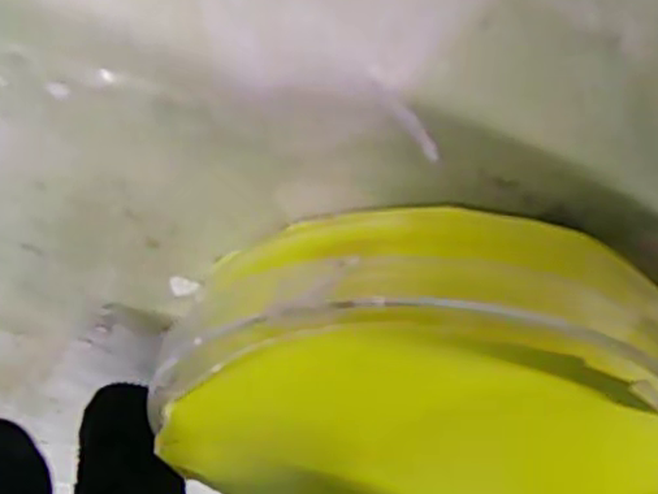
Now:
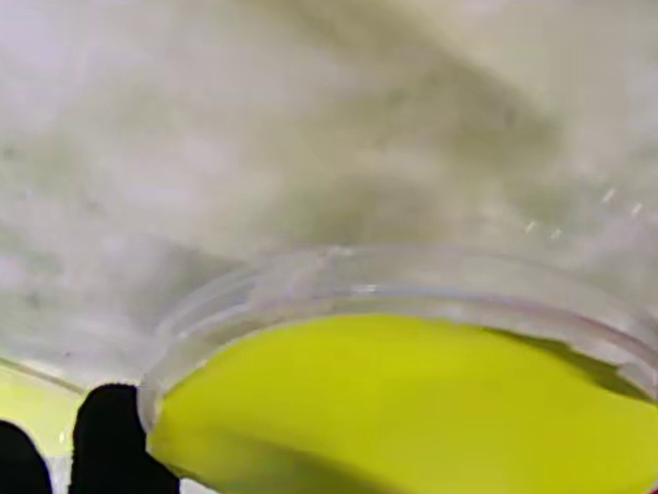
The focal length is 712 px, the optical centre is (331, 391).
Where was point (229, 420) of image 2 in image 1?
moved
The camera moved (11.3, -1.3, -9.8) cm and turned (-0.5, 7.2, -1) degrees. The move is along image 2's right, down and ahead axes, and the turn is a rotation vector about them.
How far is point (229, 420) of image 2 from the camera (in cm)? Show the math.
In image 1: it moved, so can't triangulate
Depth ≈ 10.6 cm
